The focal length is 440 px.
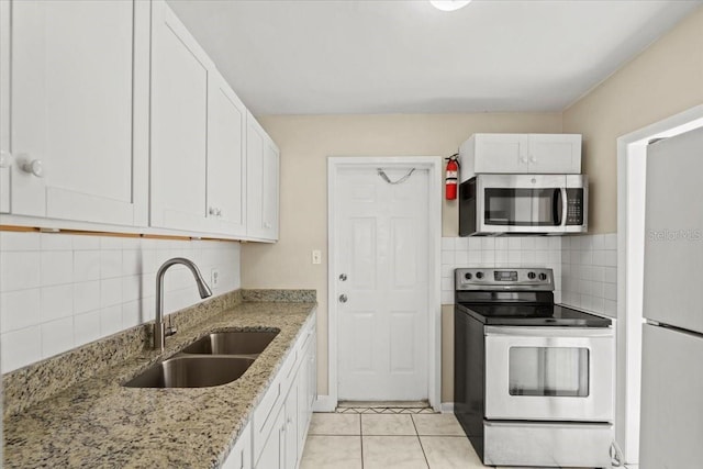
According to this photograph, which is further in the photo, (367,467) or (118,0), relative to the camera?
(367,467)

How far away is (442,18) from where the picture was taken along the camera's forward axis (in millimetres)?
2027

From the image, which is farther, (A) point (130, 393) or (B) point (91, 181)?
(A) point (130, 393)

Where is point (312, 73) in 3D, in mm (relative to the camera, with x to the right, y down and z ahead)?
(-238, -986, 2662)

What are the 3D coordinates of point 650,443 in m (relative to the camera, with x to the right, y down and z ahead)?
(0.92, 0.64, 1.34)

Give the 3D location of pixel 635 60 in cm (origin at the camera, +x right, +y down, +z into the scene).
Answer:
(160, -98, 246)

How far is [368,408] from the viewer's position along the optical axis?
351cm

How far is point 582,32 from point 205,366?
2404 mm

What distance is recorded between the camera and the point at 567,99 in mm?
3154

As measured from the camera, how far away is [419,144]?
3469mm

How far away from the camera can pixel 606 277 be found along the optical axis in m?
2.73

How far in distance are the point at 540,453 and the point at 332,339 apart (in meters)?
1.62

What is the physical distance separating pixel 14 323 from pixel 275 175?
223cm

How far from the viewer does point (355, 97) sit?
10.1ft

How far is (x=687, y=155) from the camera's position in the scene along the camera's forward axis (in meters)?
1.18

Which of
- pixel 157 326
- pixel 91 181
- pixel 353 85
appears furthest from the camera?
pixel 353 85

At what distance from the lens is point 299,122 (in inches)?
138

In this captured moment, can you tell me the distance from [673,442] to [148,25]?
191cm

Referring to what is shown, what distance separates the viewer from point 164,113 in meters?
1.36

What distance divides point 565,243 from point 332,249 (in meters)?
1.80

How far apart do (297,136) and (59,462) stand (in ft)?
9.42

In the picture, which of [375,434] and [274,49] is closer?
[274,49]

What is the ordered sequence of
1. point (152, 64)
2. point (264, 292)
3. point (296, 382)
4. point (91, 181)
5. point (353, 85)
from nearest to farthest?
1. point (91, 181)
2. point (152, 64)
3. point (296, 382)
4. point (353, 85)
5. point (264, 292)
